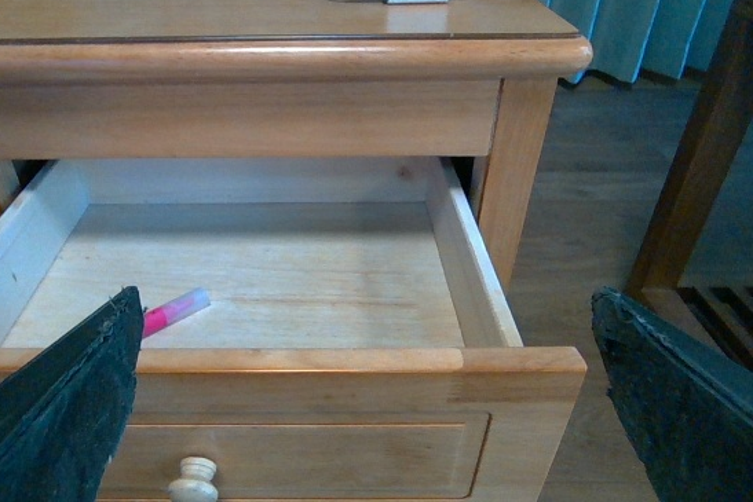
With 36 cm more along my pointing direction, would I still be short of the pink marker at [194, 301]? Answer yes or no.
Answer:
No
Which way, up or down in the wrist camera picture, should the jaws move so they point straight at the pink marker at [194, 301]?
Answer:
Down
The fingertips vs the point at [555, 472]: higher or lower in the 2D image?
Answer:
Higher
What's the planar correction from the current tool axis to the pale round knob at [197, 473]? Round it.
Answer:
Left by 7 cm; down by 19 cm
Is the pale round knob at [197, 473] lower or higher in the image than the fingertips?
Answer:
Lower
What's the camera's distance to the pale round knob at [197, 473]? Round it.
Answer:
Approx. 27 cm
